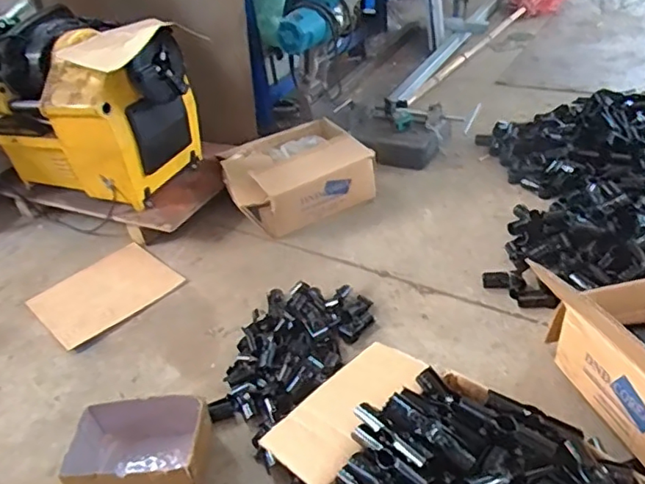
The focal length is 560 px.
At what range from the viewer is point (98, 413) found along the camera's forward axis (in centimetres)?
94.4

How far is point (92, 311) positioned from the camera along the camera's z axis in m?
1.325

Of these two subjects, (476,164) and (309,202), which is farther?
(476,164)

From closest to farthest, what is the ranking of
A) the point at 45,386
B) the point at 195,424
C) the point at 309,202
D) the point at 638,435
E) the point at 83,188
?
the point at 638,435, the point at 195,424, the point at 45,386, the point at 309,202, the point at 83,188

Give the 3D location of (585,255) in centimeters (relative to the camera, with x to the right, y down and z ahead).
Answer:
(52.7, 2.7, 113.0)

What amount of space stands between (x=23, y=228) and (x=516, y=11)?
88.89 inches

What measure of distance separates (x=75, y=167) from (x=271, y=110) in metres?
0.749

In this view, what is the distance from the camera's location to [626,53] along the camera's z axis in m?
2.279

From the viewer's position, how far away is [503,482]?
0.672 m

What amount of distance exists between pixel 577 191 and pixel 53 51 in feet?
4.449

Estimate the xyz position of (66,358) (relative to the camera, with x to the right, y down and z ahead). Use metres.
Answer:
(-0.548, 0.250, 1.200)

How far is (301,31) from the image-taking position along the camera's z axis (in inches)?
62.55

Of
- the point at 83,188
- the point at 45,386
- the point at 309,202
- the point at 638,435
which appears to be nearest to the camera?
the point at 638,435

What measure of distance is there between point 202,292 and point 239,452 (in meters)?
0.459

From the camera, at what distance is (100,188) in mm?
1520

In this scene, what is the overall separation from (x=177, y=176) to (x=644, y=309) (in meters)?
1.194

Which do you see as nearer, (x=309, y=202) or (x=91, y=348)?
(x=91, y=348)

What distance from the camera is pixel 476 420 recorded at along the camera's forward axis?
0.751 meters

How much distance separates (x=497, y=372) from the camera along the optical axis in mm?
1032

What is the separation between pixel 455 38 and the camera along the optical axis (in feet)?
8.137

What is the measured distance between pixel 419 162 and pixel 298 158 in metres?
0.389

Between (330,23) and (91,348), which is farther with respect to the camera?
(330,23)

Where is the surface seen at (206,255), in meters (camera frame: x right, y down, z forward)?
(-0.296, 0.034, 1.441)
